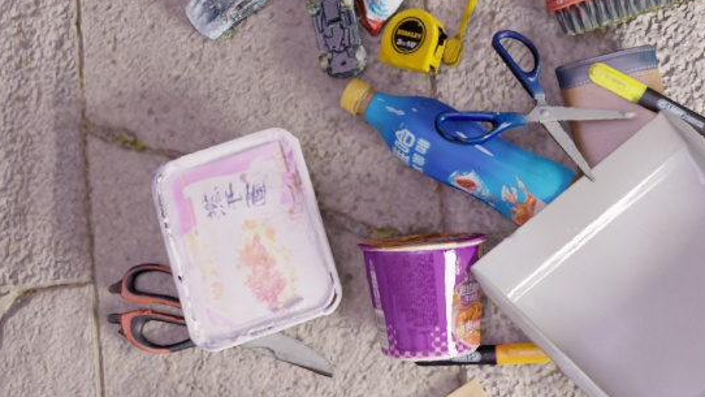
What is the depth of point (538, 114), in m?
1.012
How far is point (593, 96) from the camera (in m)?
1.028
